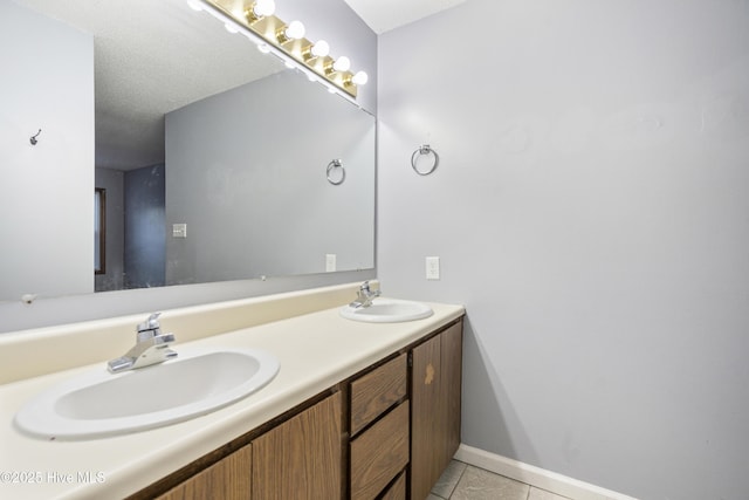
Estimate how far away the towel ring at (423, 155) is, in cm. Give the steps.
Edge pixels: (425, 144), (425, 176)
Physical span ~ 17.0 cm
Span in the image = 176 - 144 = 32 px
Focal length ~ 340 px
Distance = focal length * physical span / span in the image = 340 * 17.0 / 32 = 180.6 cm
